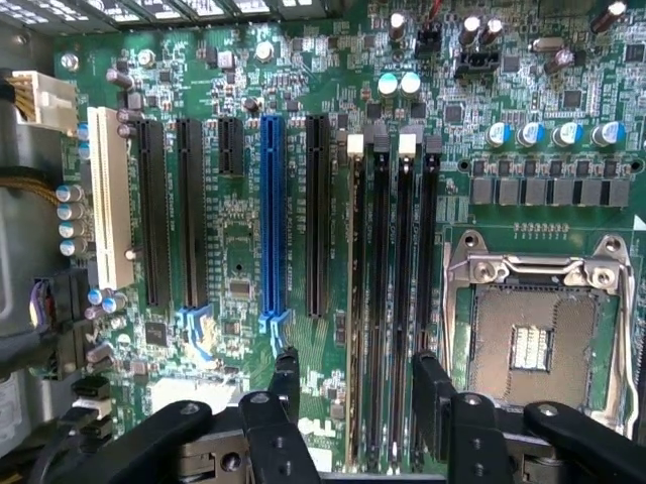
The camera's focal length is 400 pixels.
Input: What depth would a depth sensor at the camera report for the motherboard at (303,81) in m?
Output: Close to 0.177 m.
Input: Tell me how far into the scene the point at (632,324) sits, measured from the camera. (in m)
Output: Close to 0.165 m.
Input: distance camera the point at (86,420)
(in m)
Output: 0.207 m.
